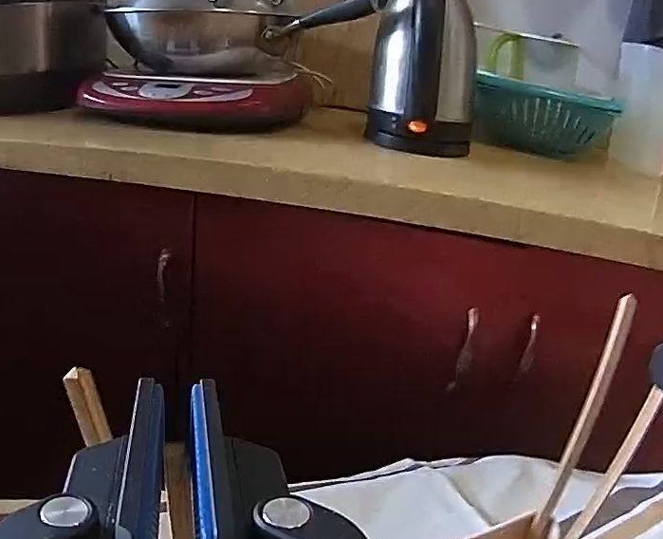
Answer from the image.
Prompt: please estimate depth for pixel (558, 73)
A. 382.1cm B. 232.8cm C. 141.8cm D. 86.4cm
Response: D.

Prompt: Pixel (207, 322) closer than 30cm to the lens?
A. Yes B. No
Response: B.

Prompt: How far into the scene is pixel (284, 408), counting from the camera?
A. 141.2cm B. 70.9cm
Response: B.

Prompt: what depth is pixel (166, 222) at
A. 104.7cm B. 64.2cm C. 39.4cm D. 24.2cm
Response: B.

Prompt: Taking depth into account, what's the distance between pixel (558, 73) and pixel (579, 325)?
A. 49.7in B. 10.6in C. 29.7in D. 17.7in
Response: D.

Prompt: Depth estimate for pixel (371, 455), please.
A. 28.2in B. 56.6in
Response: A.

